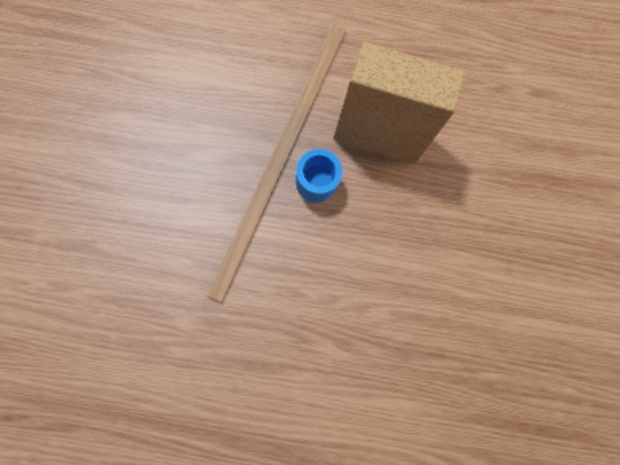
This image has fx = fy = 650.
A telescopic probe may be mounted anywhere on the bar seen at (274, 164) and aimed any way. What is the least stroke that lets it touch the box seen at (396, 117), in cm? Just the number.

2.1

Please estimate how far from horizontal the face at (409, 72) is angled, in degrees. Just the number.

0

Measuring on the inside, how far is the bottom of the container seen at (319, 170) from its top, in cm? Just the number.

2.4

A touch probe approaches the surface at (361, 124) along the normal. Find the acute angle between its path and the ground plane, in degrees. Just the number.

0

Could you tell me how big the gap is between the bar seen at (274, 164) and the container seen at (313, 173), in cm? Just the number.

1.1

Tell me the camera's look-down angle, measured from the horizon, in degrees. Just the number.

79

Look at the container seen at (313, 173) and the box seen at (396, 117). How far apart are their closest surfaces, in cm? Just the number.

1.9

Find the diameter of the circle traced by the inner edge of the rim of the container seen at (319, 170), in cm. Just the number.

2.1

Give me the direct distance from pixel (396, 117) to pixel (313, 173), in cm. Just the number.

8.0

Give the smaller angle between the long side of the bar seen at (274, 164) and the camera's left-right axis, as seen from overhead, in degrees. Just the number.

67

